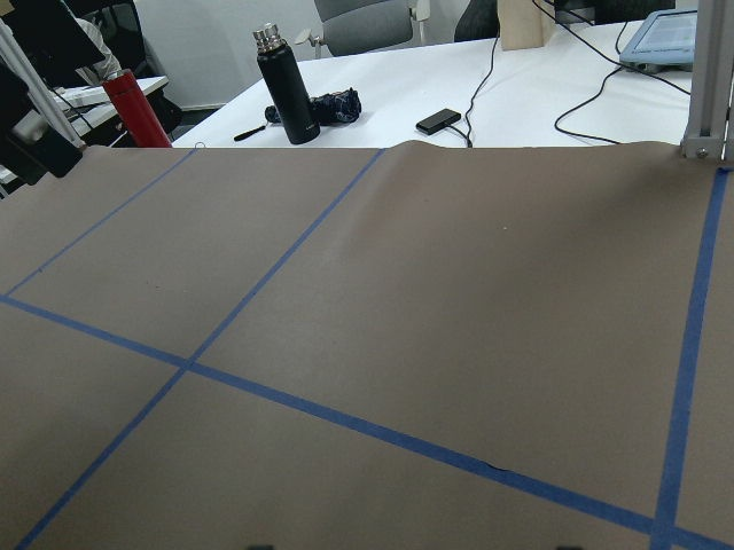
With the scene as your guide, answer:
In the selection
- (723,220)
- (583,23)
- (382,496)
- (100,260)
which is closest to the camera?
(382,496)

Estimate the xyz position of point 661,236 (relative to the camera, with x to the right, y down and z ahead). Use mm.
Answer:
(251, -31, 451)

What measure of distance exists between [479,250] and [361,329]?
13.9 cm

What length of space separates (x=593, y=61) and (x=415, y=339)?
819 mm

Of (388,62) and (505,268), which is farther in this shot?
(388,62)

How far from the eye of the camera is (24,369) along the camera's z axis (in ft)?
1.907

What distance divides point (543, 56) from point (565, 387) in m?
0.917

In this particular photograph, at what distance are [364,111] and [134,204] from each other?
0.527 m

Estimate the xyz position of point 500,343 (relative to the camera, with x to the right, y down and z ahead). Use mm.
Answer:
(105, 55, 415)

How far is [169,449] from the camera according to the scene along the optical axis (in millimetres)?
432

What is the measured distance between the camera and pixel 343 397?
42.1 cm

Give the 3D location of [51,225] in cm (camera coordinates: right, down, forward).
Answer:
(-52.7, -8.0, 87.9)

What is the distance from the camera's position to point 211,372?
487 mm

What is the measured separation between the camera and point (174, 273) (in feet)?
2.109

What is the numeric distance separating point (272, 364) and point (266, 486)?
118mm

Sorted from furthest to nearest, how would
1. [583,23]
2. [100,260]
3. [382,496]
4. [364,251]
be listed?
[583,23] → [100,260] → [364,251] → [382,496]

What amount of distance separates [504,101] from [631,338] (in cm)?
70.5

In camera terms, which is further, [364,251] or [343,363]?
[364,251]

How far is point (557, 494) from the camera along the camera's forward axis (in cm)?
31.6

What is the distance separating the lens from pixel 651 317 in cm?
39.1

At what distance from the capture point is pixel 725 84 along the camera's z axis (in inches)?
17.94

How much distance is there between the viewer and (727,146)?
19.20 inches

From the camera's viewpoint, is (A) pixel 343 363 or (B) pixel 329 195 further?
(B) pixel 329 195
